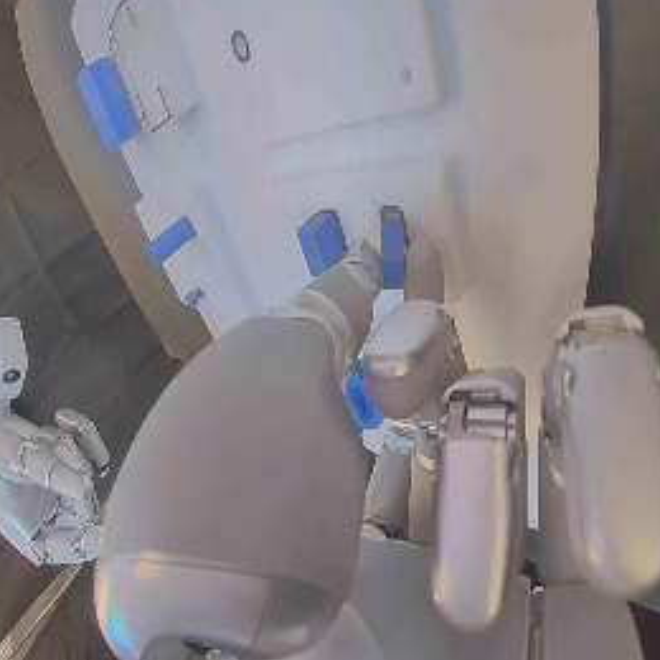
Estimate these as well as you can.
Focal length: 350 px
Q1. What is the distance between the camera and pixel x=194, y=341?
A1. Maybe 52.1 centimetres.

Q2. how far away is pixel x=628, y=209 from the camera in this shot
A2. I'd estimate 8.4 centimetres.

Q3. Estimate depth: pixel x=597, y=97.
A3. About 7.3 centimetres.

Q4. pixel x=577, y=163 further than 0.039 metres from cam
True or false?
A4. true

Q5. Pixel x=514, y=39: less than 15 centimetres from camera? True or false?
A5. true

